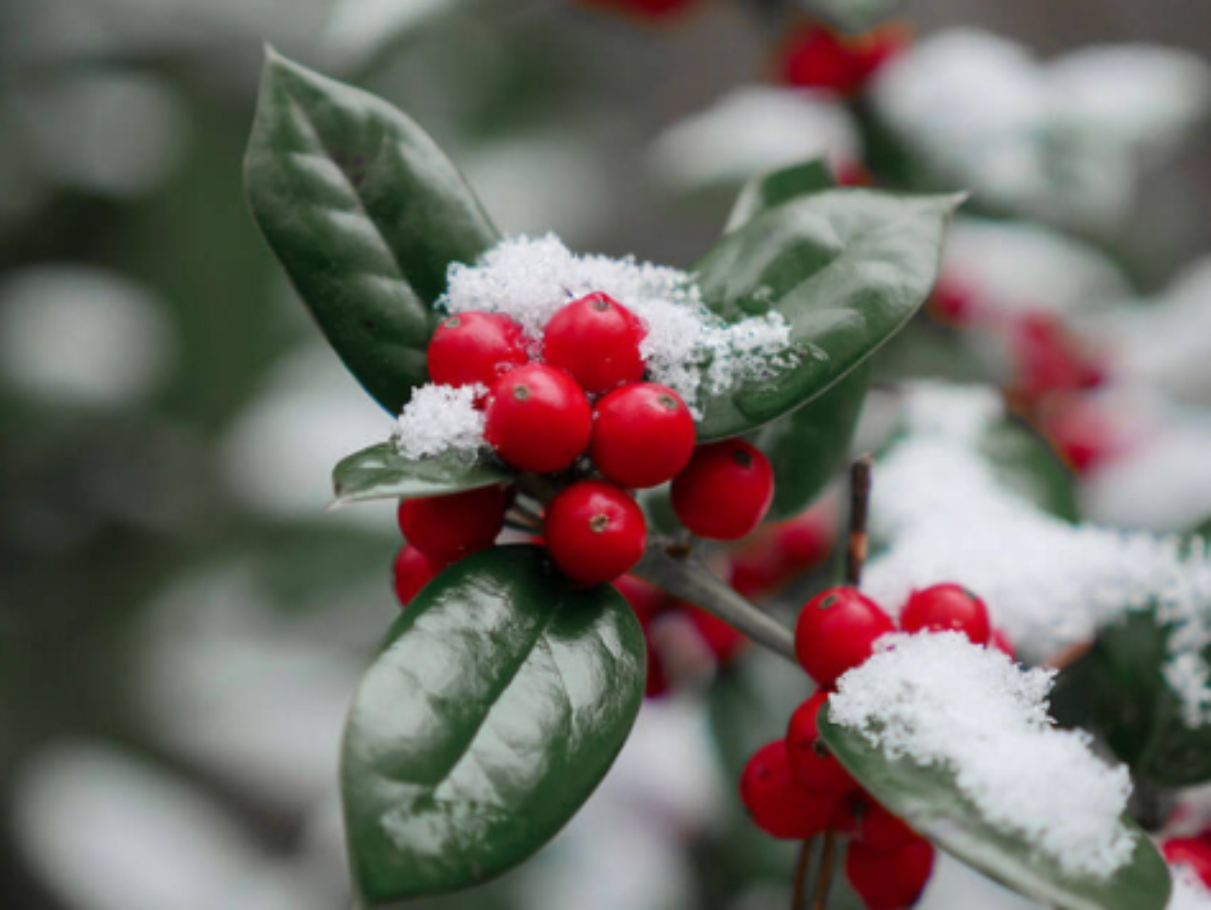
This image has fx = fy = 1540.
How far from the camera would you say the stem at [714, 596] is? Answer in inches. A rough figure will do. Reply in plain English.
The depth of the stem at [714, 596] is 5 inches.

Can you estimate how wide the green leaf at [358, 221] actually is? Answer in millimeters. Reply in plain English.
The breadth of the green leaf at [358, 221] is about 17 millimeters.

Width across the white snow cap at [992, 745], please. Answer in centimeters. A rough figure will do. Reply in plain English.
The estimated width of the white snow cap at [992, 745] is 1 centimeter.

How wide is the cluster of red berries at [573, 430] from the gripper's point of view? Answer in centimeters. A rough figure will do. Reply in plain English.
Side to side, the width of the cluster of red berries at [573, 430] is about 3 centimeters.

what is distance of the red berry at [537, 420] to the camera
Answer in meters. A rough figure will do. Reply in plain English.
The camera sees the red berry at [537, 420] at a depth of 0.12 meters.

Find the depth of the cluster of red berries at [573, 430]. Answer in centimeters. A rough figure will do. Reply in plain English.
Measured from the camera, the cluster of red berries at [573, 430] is 12 centimeters away.

